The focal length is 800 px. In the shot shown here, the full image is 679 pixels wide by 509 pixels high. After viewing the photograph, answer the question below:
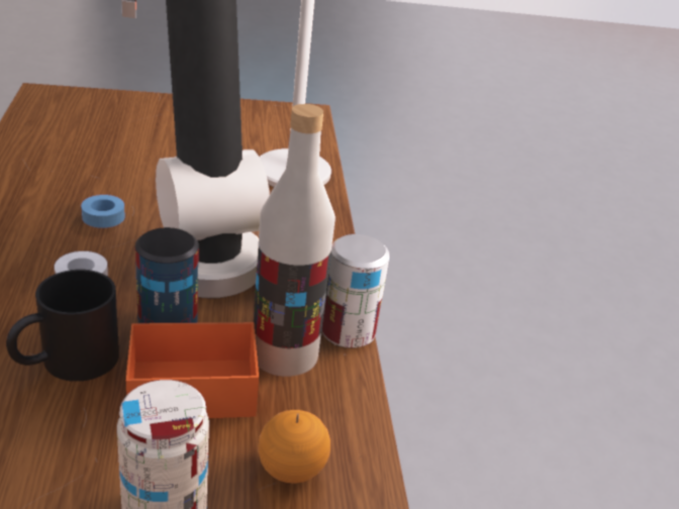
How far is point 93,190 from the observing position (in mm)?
1174

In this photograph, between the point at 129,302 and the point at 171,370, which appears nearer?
the point at 171,370

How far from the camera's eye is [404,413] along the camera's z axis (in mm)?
2101

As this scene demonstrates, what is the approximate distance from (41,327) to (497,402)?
1.566 m

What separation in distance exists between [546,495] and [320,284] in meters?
1.318

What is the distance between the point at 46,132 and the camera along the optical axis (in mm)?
1306

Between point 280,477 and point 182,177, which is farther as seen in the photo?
point 182,177

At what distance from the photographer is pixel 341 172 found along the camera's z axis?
4.286 feet

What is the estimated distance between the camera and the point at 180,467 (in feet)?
2.126

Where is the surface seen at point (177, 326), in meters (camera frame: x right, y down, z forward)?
(-0.172, 0.077, 0.862)

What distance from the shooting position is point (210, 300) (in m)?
0.990

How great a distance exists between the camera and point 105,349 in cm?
85.0

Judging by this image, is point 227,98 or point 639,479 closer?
point 227,98

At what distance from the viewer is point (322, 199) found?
796 mm

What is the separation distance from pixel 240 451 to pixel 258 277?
178 millimetres

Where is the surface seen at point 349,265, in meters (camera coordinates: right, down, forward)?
(0.011, 0.012, 0.875)

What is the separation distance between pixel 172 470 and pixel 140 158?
725mm
